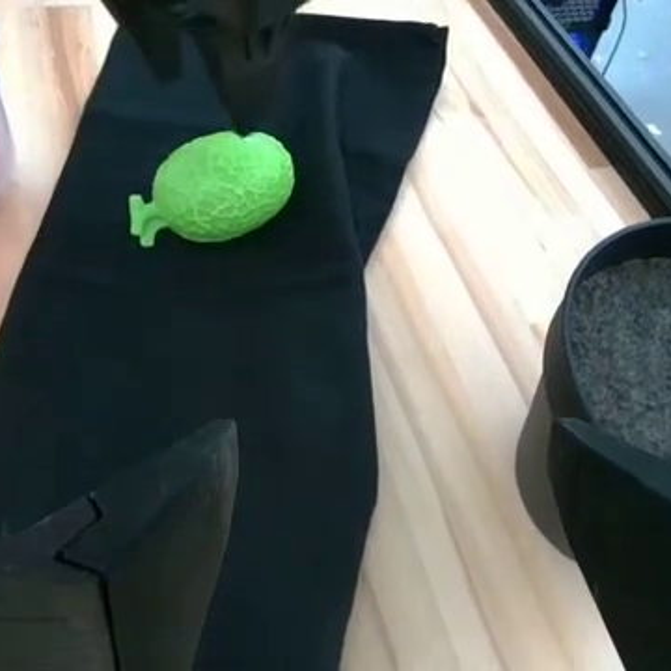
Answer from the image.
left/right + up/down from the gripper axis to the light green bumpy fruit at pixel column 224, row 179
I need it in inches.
Left 2.7 inches, then up 1.1 inches

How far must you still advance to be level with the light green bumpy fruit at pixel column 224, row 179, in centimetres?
Around 19.3 centimetres

